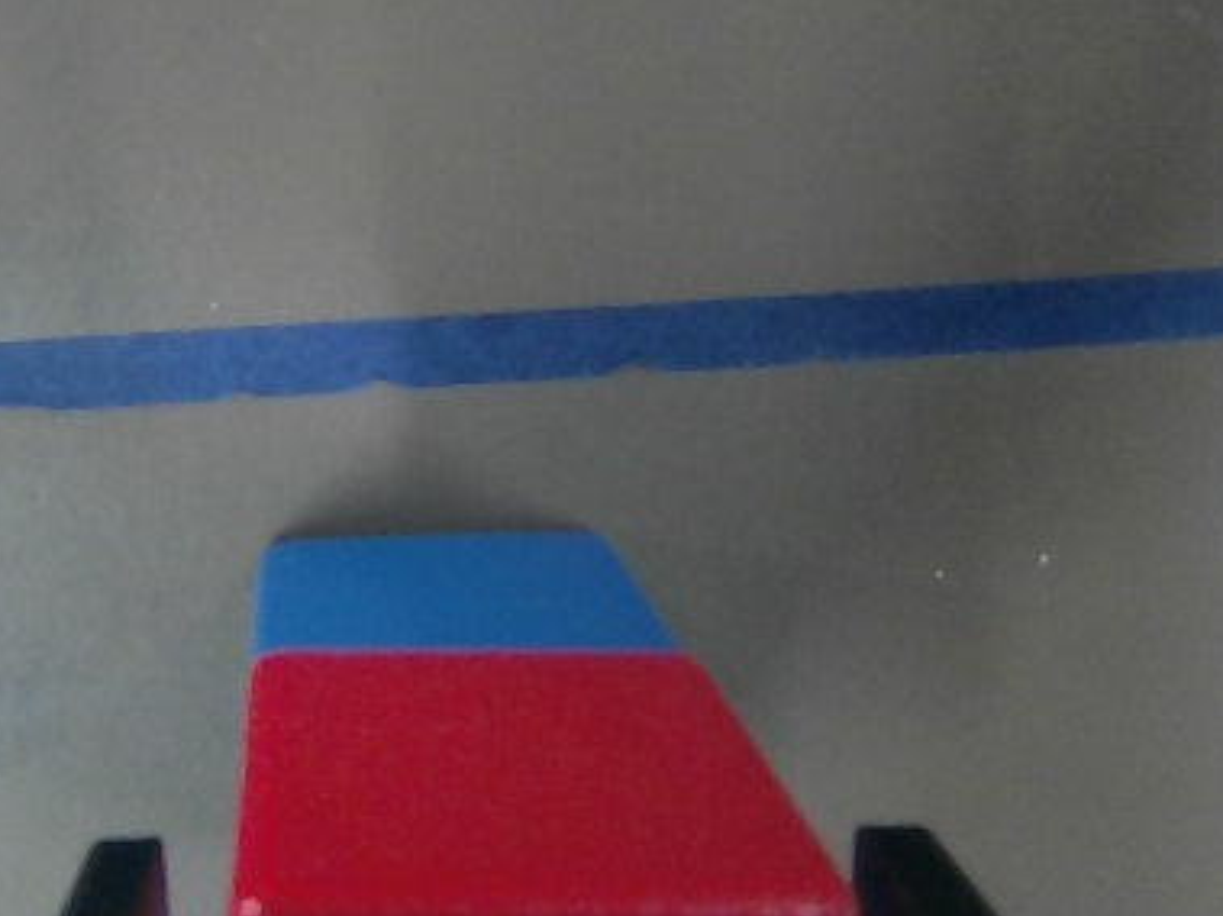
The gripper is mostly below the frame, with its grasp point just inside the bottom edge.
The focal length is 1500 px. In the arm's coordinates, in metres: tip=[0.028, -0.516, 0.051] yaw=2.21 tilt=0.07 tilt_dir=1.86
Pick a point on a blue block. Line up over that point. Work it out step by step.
Blue block: pixel (475, 588)
Going straight down, the gripper lands at: (504, 894)
Gap right in the image ≈ 0.001 m
Gap up in the image ≈ 0.023 m
Image right, in the arm's axes = (cos(yaw), sin(yaw)) = (cos(2.21), sin(2.21)) = (-0.597, 0.803)
Image up, in the arm's axes = (-sin(yaw), cos(yaw)) = (-0.803, -0.597)
Move = gap right * image right + gap up * image up = 0.001 * (-0.597, 0.803) + 0.023 * (-0.803, -0.597) = (-0.019, -0.013) m
Target = tip + move = (0.028, -0.516) + (-0.019, -0.013) = (0.009, -0.529) m
Length of the move = sqrt((-0.019)^2 + (-0.013)^2) = 0.023 m
Lined up already (within 0.02 m)? 0.023 >= 0.02, so no
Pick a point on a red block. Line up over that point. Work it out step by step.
Red block: pixel (534, 901)
Going straight down, the gripper lands at: (504, 894)
Gap right in the image ≈ -0.001 m
Gap up in the image ≈ 0.015 m
Image right, in the arm's axes = (cos(yaw), sin(yaw)) = (cos(2.21), sin(2.21)) = (-0.597, 0.803)
Image up, in the arm's axes = (-sin(yaw), cos(yaw)) = (-0.803, -0.597)
Move = gap right * image right + gap up * image up = -0.001 * (-0.597, 0.803) + 0.015 * (-0.803, -0.597) = (-0.011, -0.010) m
Target = tip + move = (0.028, -0.516) + (-0.011, -0.010) = (0.017, -0.526) m
Length of the move = sqrt((-0.011)^2 + (-0.010)^2) = 0.015 m
Lined up already (within 0.02 m)? 0.015 < 0.02, so yes
